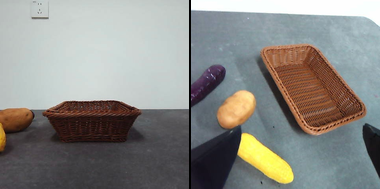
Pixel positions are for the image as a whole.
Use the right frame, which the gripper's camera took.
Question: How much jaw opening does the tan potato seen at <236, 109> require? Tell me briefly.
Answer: Approximately 0.060 metres.

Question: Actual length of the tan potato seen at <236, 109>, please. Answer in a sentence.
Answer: My estimate is 0.091 metres.

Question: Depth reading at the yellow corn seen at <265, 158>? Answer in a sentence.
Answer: The yellow corn seen at <265, 158> sits about 0.331 metres away.

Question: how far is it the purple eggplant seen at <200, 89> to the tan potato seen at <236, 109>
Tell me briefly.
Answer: Roughly 0.108 metres in a straight line.

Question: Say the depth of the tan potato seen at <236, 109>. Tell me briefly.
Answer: About 0.364 metres from the camera.

